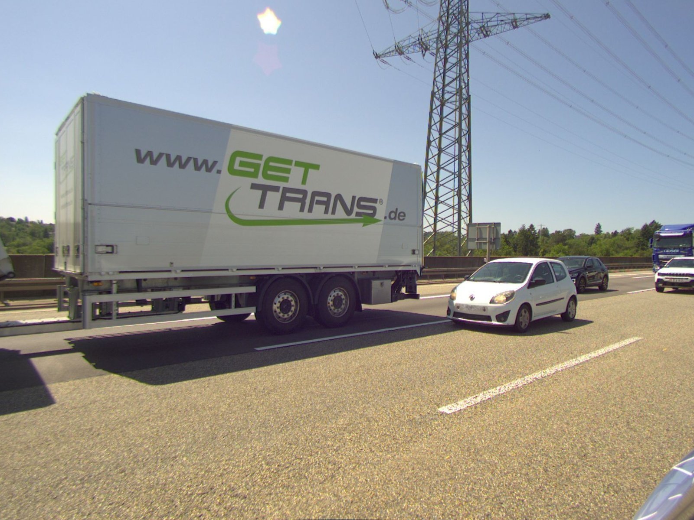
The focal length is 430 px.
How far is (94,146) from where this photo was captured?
5899mm

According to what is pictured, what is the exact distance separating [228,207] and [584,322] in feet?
26.6

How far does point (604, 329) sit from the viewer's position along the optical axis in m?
8.94

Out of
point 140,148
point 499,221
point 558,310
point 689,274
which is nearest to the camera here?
point 140,148

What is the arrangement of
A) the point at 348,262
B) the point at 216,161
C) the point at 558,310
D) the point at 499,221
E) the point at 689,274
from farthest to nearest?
the point at 499,221 → the point at 689,274 → the point at 558,310 → the point at 348,262 → the point at 216,161

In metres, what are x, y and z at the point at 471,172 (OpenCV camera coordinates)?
(19.39, -13.09, 67.12)

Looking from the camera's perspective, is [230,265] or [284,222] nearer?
[230,265]

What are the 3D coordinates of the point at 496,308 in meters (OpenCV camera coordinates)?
(2.93, 0.91, 8.49)

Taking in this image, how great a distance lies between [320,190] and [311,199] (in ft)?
0.98

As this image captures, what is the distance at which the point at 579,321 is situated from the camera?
33.3ft

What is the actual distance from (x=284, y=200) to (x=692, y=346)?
24.1ft

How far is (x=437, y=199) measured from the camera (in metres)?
70.1

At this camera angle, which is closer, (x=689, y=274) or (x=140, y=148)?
(x=140, y=148)

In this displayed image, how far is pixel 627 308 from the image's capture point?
12627 millimetres

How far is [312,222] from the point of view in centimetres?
842

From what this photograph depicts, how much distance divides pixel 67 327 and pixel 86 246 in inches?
64.7

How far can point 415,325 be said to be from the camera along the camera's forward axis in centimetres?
912

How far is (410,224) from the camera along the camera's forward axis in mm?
10356

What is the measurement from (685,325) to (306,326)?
8048 millimetres

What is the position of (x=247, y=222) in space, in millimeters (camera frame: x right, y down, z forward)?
(-1737, -634, 7456)

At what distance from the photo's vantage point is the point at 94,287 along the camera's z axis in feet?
21.2

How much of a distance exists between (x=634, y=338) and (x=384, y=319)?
192 inches

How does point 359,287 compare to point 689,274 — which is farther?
point 689,274
